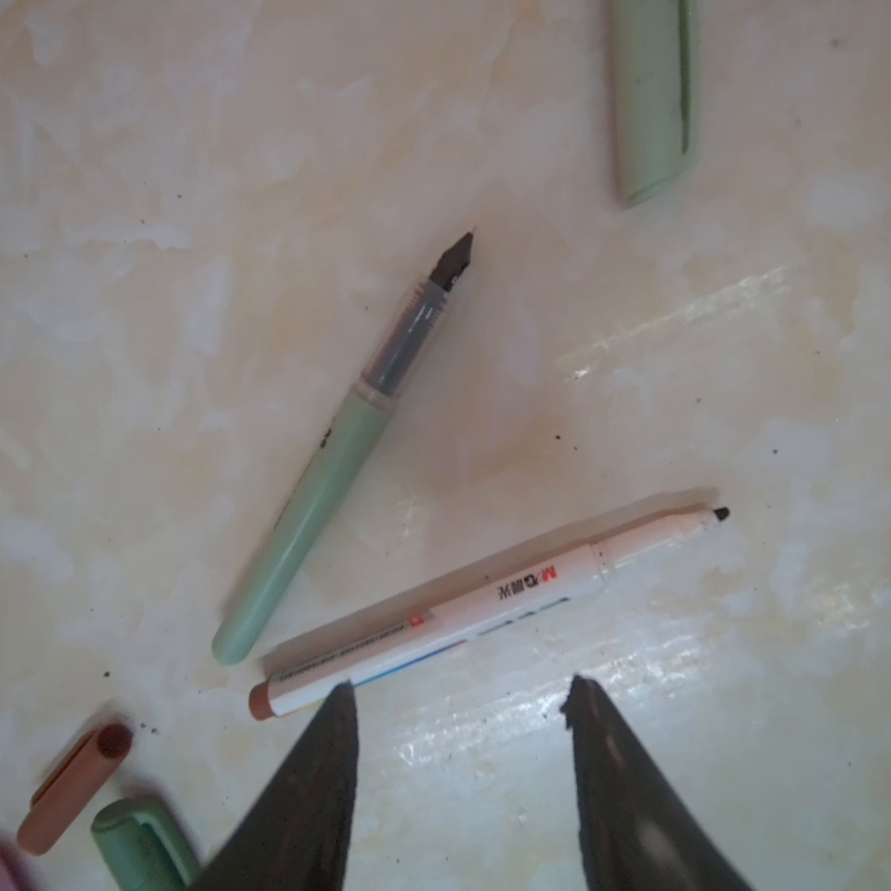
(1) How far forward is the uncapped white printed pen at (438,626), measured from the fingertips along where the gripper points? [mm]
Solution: About 29 mm along the axis.
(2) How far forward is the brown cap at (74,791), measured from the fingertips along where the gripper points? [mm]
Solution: About 24 mm along the axis.
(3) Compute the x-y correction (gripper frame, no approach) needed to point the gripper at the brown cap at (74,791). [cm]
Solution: Move the gripper 11.2 cm left and 6.7 cm down.
